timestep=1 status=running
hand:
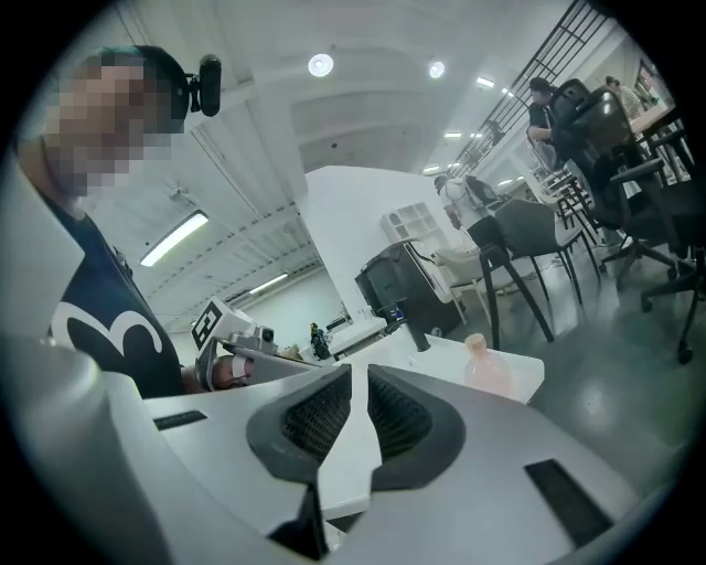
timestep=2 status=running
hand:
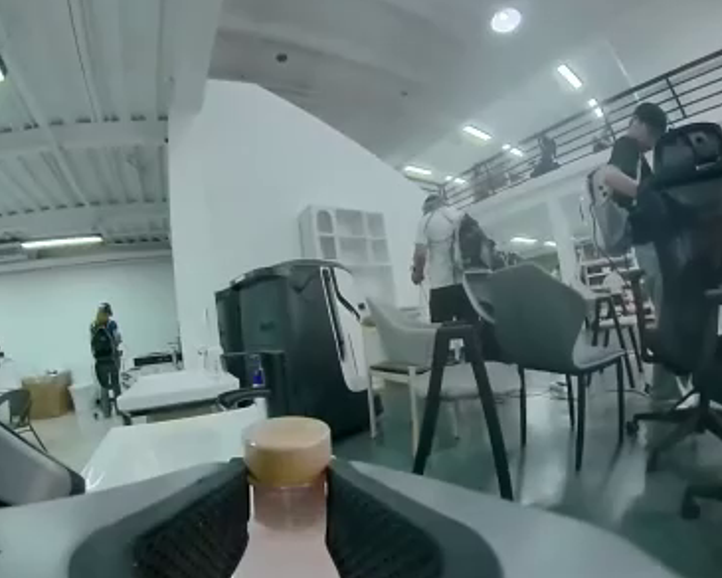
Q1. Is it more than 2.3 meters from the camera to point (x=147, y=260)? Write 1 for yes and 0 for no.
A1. 1

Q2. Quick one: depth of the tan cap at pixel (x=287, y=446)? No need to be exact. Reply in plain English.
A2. Maybe 0.1 meters.

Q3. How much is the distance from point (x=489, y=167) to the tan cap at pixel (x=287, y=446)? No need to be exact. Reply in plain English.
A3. I get 7.8 meters.

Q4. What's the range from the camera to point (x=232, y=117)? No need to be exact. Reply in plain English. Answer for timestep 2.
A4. It's about 2.8 meters away.

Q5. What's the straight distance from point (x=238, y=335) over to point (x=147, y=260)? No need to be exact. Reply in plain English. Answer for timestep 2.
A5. Estimated: 3.4 meters.

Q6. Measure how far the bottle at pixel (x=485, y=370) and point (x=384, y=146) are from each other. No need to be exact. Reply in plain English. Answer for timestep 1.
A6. Looks like 7.5 meters.

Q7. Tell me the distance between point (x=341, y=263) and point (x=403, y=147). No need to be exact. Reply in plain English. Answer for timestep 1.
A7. They're about 6.7 meters apart.

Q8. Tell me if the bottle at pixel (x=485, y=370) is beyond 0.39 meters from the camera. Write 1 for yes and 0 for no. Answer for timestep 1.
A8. 0

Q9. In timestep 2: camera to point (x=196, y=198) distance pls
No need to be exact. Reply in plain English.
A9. About 1.8 meters.

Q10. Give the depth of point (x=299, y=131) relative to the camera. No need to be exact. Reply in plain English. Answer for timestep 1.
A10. The depth is 3.5 meters.

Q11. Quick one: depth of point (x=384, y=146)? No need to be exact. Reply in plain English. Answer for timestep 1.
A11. Depth: 5.3 meters.

